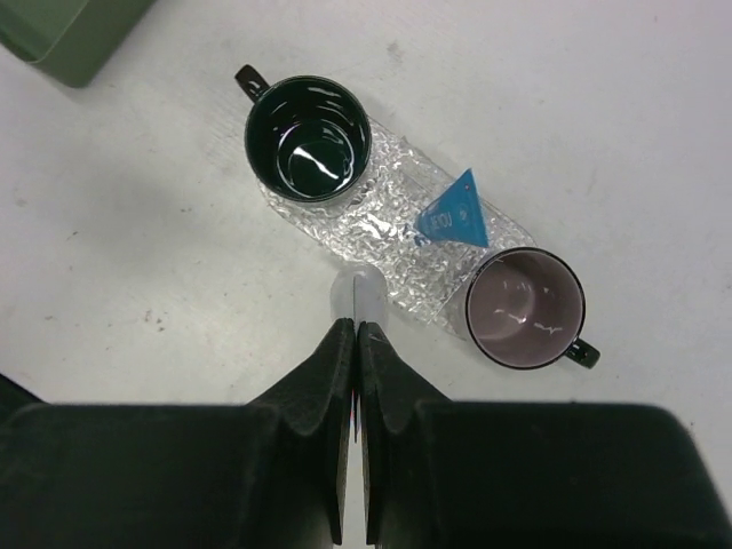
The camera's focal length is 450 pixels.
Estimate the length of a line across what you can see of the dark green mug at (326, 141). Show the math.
Real size: about 8.8 cm
Edges: (246, 129), (370, 149)
Size in pixels = sqrt((370 - 246)^2 + (149 - 129)^2) = 126 px
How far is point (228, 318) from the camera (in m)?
0.405
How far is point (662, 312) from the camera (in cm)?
42.2
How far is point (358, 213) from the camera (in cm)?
40.4
